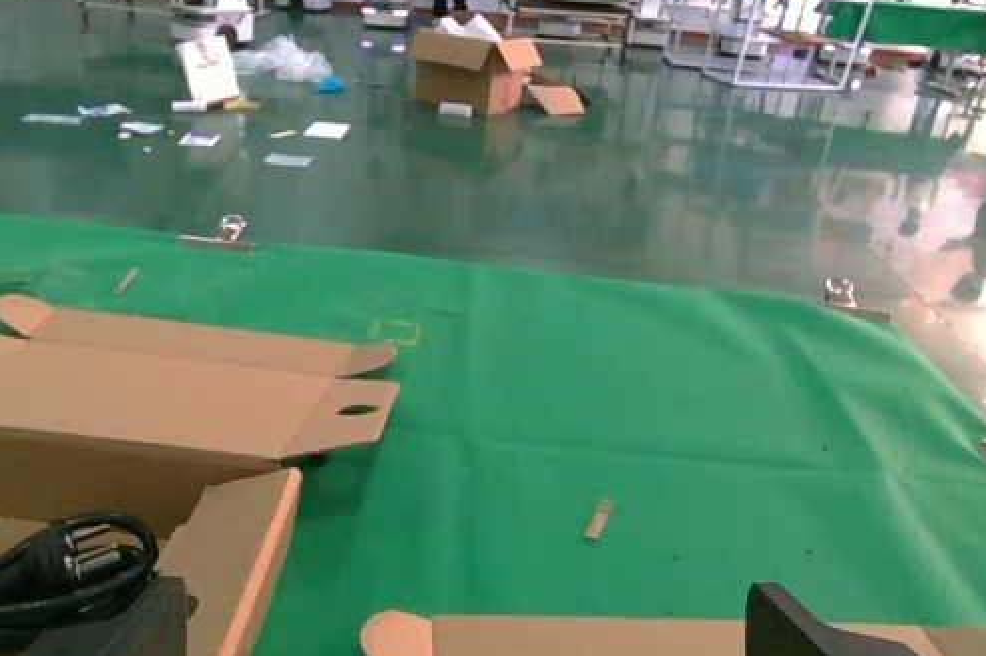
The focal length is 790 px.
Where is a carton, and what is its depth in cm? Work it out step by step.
Location: (462, 69)
Edge pixels: (416, 69), (522, 79)
Apparent size = sqrt((522 - 416)**2 + (79 - 69)**2) = 106 px
Actual size ~ 57.1 cm
Depth = focal length * actual size / apparent size = 790 * 57.1 / 106 = 425.6 cm
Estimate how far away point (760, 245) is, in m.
2.838
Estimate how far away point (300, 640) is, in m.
0.354
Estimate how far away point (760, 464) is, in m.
0.495
